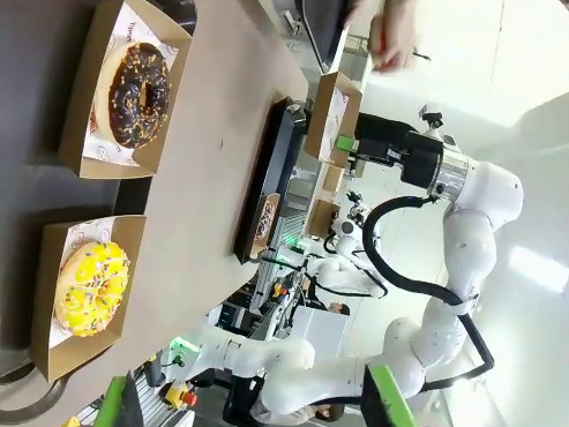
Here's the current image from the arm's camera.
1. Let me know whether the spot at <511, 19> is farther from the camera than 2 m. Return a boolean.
True
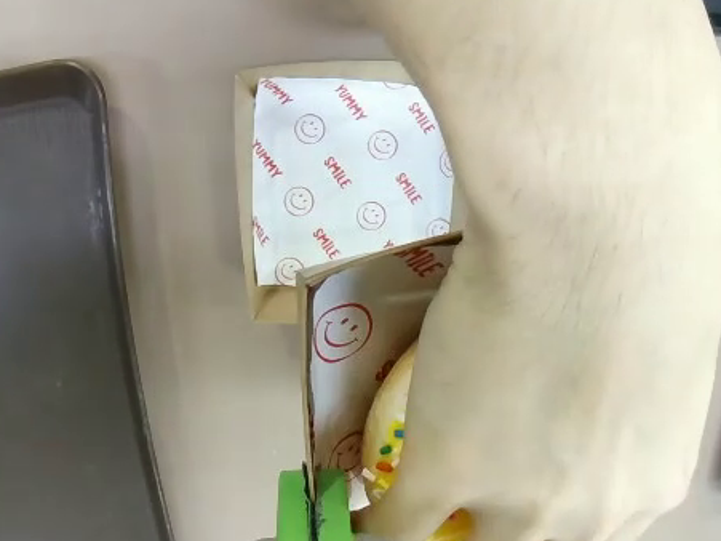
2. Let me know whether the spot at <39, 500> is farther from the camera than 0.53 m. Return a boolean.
False
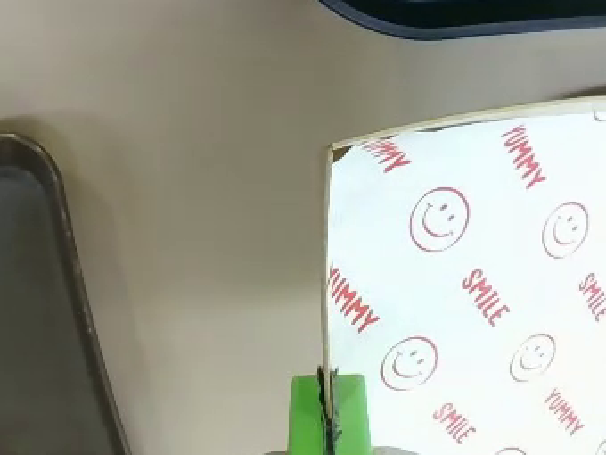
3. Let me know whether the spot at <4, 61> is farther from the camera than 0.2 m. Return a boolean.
True
